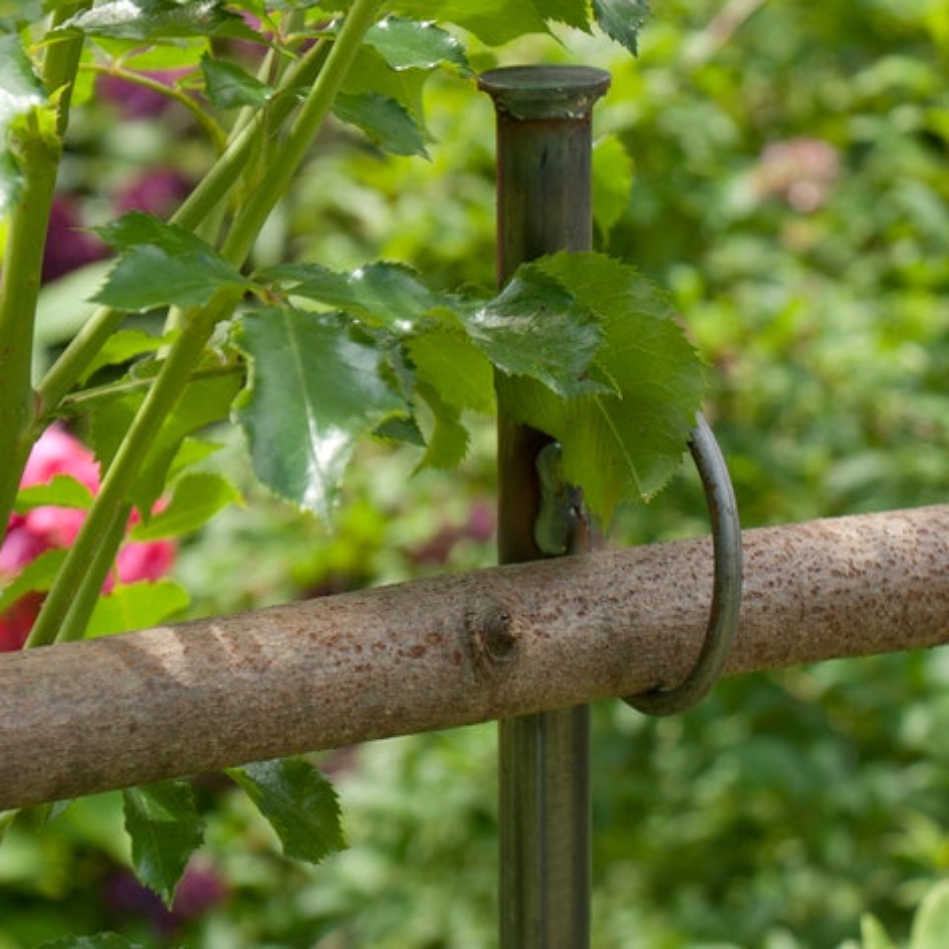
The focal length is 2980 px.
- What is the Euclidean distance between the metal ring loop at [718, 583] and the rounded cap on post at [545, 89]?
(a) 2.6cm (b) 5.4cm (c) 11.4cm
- (c) 11.4cm
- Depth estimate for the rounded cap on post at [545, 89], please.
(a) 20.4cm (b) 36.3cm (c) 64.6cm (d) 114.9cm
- (c) 64.6cm
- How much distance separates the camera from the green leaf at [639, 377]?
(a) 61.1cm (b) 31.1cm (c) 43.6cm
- (a) 61.1cm
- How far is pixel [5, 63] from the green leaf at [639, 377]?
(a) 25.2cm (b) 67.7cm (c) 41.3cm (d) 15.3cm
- (d) 15.3cm
